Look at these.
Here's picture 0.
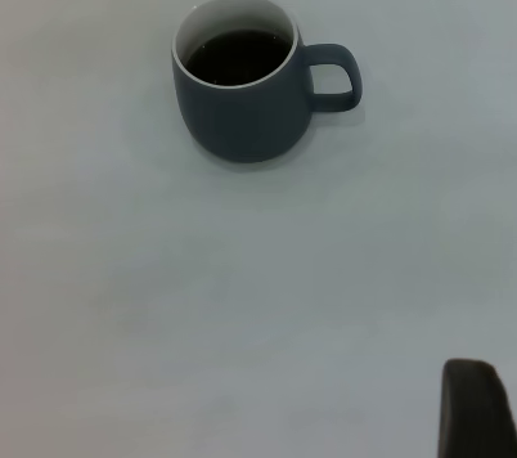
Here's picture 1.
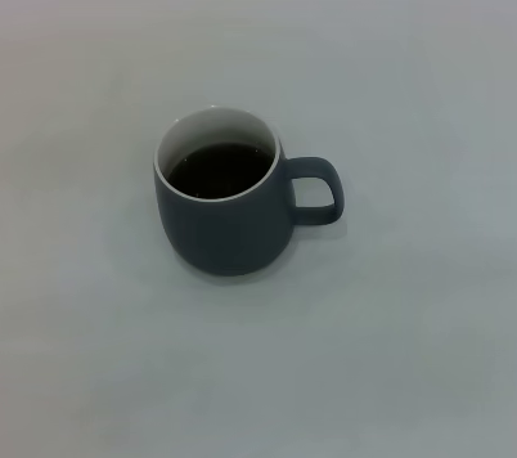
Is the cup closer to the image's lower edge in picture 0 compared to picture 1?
No.
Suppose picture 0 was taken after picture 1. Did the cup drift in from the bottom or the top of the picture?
The bottom.
